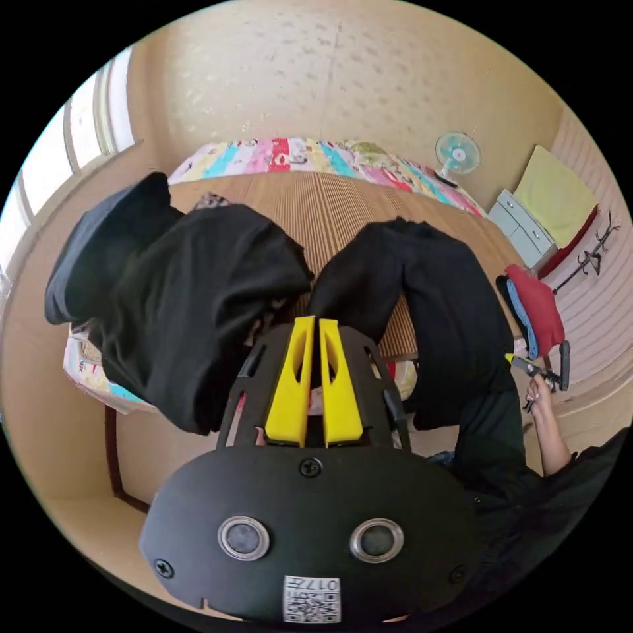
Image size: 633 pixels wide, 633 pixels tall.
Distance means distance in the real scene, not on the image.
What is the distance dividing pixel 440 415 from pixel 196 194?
4.527 feet

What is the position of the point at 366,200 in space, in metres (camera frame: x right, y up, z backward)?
(0.196, 0.510, -0.660)

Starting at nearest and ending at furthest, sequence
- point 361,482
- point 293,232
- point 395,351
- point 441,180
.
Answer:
1. point 361,482
2. point 395,351
3. point 293,232
4. point 441,180

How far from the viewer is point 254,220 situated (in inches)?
9.23

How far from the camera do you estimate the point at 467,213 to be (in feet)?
2.843

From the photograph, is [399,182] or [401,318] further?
[399,182]

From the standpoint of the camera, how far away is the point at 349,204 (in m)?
0.615

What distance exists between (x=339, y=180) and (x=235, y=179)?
0.477 m

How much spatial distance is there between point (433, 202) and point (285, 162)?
2.801 feet

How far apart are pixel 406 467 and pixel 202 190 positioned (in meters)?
0.974

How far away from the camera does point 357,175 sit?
0.803 m

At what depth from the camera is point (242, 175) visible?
2.160ft

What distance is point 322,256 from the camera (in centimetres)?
45.6

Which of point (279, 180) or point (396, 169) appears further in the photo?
point (396, 169)

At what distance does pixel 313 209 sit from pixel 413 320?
1.556ft

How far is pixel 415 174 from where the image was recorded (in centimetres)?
103.9

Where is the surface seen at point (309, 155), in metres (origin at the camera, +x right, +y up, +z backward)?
(-0.058, 1.027, -0.862)

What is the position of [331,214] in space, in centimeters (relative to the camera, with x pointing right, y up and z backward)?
(4.1, 36.1, -55.8)

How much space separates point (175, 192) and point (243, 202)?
451mm

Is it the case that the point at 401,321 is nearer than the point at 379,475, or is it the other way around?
the point at 379,475

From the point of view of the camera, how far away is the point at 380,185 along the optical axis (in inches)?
30.74

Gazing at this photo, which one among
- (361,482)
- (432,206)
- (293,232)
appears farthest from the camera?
(432,206)

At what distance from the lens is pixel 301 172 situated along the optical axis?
706 millimetres
